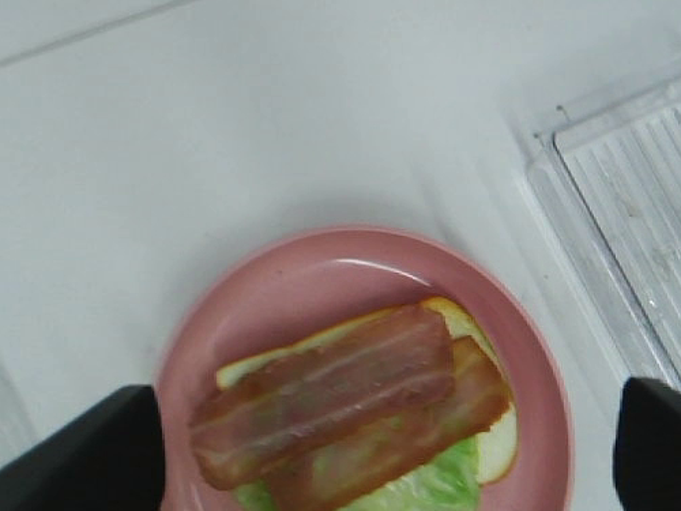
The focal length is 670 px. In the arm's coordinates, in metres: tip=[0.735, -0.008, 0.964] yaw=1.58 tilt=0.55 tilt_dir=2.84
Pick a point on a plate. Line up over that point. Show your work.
Plate: at (313, 281)
Where the gripper would land: (298, 386)
Offset right in the image ≈ 0.008 m
Offset up in the image ≈ 0.054 m
Image right, in the arm's axes = (cos(yaw), sin(yaw)) = (cos(1.58), sin(1.58)) = (-0.009, 1.000)
Image up, in the arm's axes = (-sin(yaw), cos(yaw)) = (-1.000, -0.009)
Move = offset right · image right + offset up · image up = 0.008 · (-0.009, 1.000) + 0.054 · (-1.000, -0.009) = (-0.054, 0.008) m
Goal = tip + move = (0.735, -0.008) + (-0.054, 0.008) = (0.681, 0.000) m
Distance to move = √((-0.054)² + 0.008²) = 0.055 m
Lined up before moving (within 0.02 m)? 0.055 ≥ 0.02, so no
